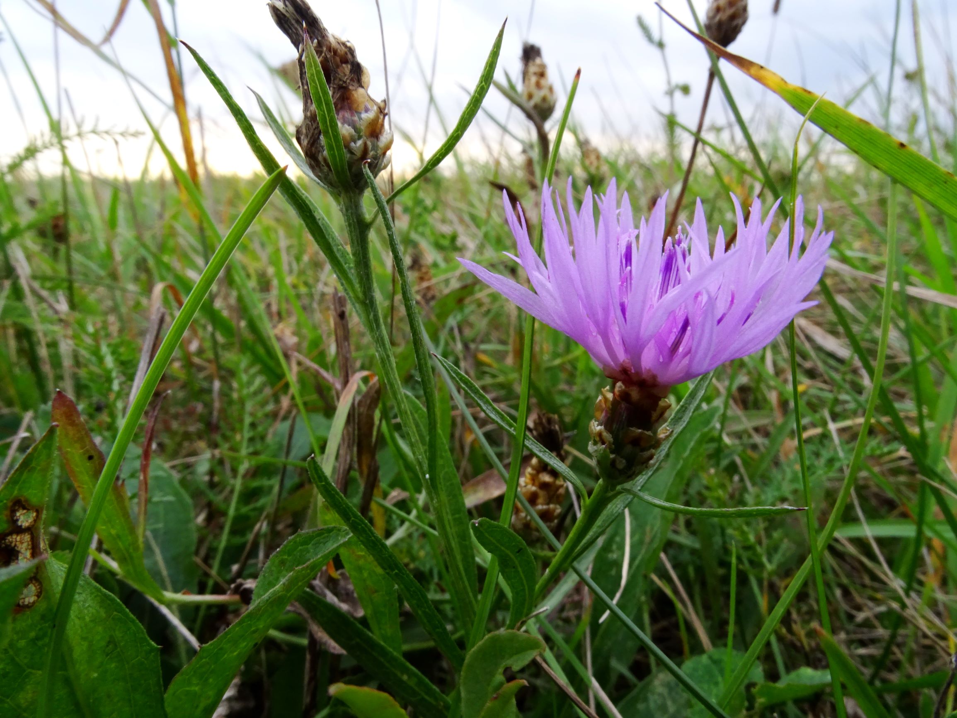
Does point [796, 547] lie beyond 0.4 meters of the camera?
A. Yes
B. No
B.
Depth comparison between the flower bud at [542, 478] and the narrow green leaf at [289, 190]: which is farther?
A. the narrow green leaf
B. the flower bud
B.
